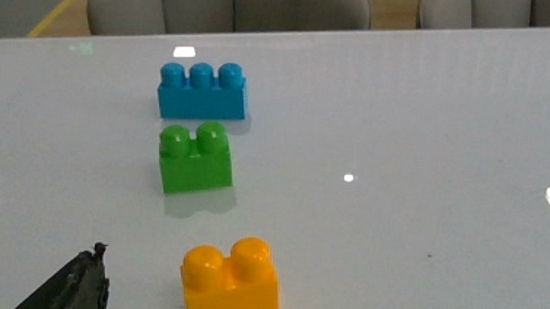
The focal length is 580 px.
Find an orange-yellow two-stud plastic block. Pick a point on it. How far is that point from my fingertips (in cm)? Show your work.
Where the fingertips would meet: pixel (325, 242), depth ≈ 10.2 cm
Orange-yellow two-stud plastic block: pixel (231, 292), depth ≈ 38.3 cm
Forward = object depth − fingertip depth = 38.3 − 10.2 = 28.1 cm
Right of the fingertips ≈ -3.7 cm
Down from the fingertips ≈ 9.2 cm
Distance = √(forward² + right² + down²) = √(28.1² + (-3.7)² + 9.2²) = 29.8 cm
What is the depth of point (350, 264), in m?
0.46
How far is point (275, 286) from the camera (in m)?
0.39
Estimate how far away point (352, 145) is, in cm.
60.5
